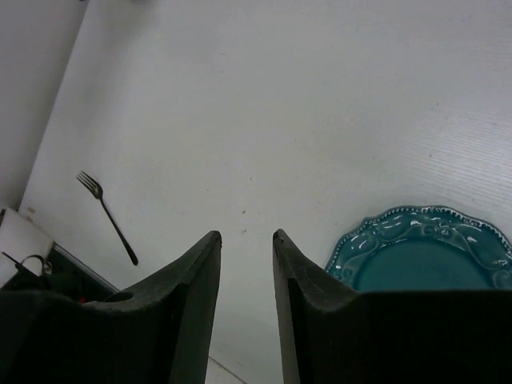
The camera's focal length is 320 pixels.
If the hand keeps moving straight where it points, how far until the fingertips are level with the teal plate at column 410, row 248 in mm? Answer in JSON. Answer: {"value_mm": 92}
What lateral offset separates the teal plate at column 410, row 248 from the gripper's fingertips in mm? Answer in JSON. Count right as positive. Answer: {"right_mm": 171}
